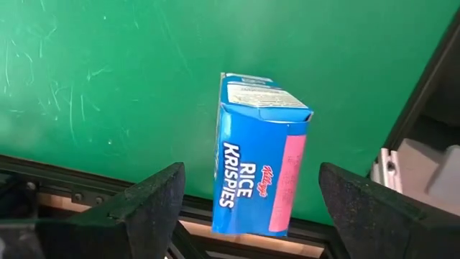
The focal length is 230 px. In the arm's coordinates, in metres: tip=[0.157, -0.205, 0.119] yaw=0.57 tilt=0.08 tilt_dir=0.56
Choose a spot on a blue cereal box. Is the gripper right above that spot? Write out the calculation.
Blue cereal box: at (259, 155)
Spot straight below the gripper: (253, 172)
Offset right in the picture ≈ 0.002 m
Offset up in the picture ≈ 0.012 m
Picture right, in the arm's axes = (cos(yaw), sin(yaw)) = (cos(0.57), sin(0.57)) = (0.842, 0.540)
Picture up, in the arm's axes = (-sin(yaw), cos(yaw)) = (-0.540, 0.842)
Move = offset right × picture right + offset up × picture up = 0.002 × (0.842, 0.540) + 0.012 × (-0.540, 0.842) = (-0.005, 0.011) m
Goal = tip + move = (0.157, -0.205) + (-0.005, 0.011) = (0.152, -0.194) m
Length of the move = √((-0.005)² + 0.011²) = 0.012 m
Lined up (within 0.02 m)? 0.012 < 0.02, so yes
